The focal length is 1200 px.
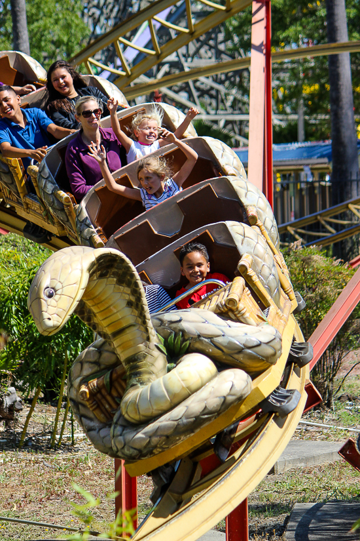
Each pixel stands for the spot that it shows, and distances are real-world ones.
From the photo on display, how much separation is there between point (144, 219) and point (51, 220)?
77.1 inches

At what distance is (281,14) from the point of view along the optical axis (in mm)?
36781

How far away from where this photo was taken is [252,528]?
28.3ft

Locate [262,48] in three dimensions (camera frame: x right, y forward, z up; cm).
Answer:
(71, 1030, 190)

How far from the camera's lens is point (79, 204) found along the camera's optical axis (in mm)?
6977

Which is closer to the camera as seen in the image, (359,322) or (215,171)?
(215,171)

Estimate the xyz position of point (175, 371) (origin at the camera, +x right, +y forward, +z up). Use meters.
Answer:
(-0.02, 4.37, -0.37)

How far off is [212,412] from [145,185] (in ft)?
8.69

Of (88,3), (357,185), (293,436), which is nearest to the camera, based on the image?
(293,436)

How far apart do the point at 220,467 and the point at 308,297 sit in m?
8.72

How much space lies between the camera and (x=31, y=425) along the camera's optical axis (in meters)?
13.8

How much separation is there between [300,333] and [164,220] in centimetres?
106

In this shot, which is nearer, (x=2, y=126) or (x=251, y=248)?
(x=251, y=248)

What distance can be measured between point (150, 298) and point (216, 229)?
511mm

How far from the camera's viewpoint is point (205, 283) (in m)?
5.52

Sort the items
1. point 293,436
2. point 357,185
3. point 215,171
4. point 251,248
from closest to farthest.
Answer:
point 251,248 → point 215,171 → point 293,436 → point 357,185

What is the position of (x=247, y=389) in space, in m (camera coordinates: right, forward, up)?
(0.26, 4.56, -0.45)

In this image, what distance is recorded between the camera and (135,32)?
161ft

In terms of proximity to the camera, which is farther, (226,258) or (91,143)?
(91,143)

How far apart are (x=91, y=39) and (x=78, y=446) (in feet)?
92.8

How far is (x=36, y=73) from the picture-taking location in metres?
11.2

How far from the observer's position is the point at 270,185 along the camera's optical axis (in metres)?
9.40

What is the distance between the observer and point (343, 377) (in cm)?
1469
